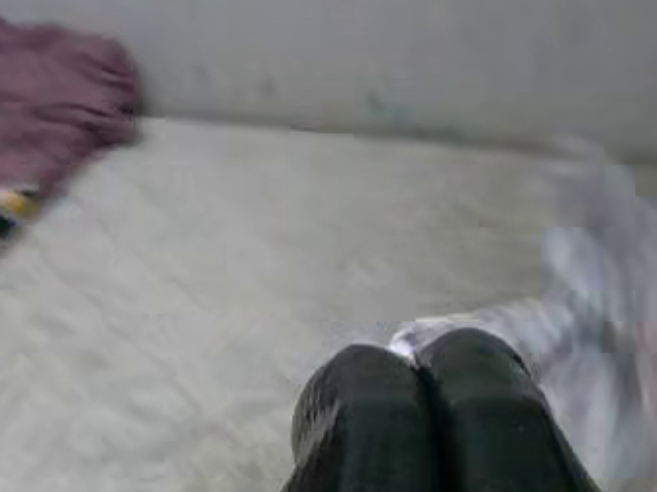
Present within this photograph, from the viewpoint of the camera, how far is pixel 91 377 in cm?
75.9

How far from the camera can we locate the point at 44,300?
87.6cm

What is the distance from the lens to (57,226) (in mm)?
1028

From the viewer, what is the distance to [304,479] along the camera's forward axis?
0.069 metres

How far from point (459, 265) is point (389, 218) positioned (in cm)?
15.1

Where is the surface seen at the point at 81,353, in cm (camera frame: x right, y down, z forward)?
(-24.3, 10.8, 79.1)

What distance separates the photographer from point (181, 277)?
3.036ft

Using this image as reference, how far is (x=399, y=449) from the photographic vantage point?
70mm

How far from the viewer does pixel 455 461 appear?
0.071m

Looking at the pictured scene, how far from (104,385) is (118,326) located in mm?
100

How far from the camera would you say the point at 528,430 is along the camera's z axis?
0.238ft

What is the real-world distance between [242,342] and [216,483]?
20.3cm

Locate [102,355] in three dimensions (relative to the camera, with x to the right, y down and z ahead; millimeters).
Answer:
(-222, 110, 792)

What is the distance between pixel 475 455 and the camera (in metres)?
0.070

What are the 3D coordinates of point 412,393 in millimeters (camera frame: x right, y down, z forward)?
(9, 15, 80)
